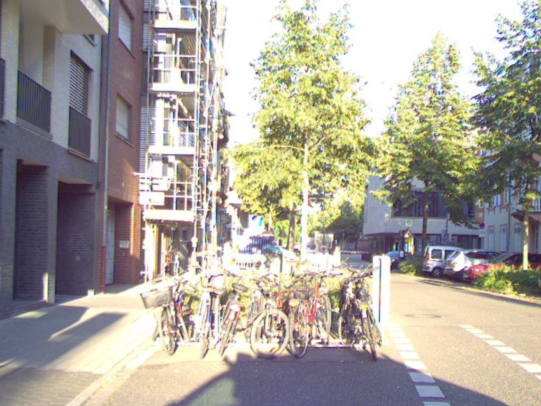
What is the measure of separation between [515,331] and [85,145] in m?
10.8

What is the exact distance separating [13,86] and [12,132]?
2.64ft

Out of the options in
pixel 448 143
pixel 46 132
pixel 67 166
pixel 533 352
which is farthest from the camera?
pixel 448 143

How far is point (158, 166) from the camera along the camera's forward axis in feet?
70.9

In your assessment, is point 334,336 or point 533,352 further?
point 334,336

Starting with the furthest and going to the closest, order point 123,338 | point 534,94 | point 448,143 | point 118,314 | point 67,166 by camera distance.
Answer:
point 448,143 → point 534,94 → point 67,166 → point 118,314 → point 123,338

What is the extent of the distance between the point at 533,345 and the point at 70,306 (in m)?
8.92

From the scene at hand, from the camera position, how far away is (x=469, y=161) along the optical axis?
131 feet

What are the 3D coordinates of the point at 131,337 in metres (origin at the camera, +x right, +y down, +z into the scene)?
(-2.10, 1.96, 9.43)

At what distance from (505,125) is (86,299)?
724 inches

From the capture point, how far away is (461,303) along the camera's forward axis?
1647 centimetres

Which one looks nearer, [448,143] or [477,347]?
[477,347]

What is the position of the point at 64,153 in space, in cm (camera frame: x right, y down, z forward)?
(-462, -105, 1418)

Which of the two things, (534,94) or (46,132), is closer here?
(46,132)

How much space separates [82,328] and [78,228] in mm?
6955

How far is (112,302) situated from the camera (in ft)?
46.6

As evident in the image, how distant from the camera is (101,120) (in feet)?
54.6

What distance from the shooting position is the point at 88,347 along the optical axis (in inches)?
334

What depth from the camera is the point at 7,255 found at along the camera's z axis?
11128mm

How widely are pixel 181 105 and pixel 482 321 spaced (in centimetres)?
1402

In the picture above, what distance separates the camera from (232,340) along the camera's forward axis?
9.46 meters

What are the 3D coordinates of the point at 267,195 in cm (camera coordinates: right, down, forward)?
(-7, -14, 1390)

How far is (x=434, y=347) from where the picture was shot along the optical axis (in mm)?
9034
